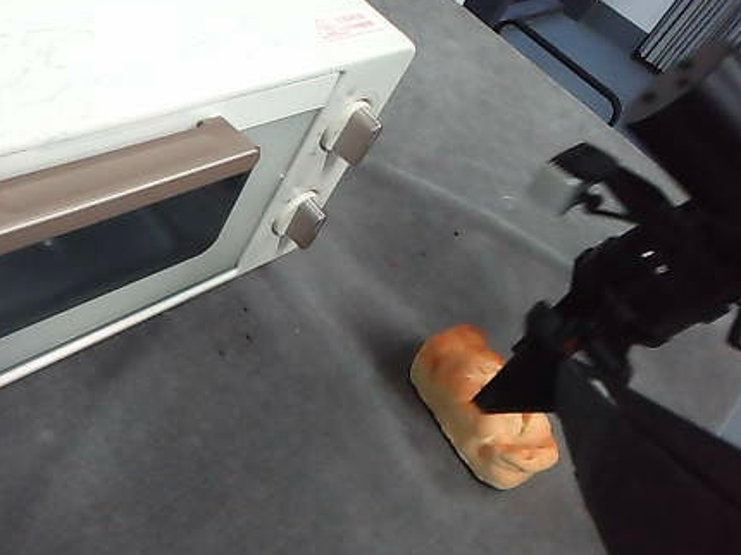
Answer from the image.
Q1. If the gripper swept sideways toward the bread @ (504,448), which of its sides, right or left, would the gripper reach last, as seen from the camera?
A1. right

Q2. If the gripper closed right now aiming at the bread @ (504,448), on which side of the gripper, from the camera's view, would the bread @ (504,448) be left behind, right or left?
A2. right

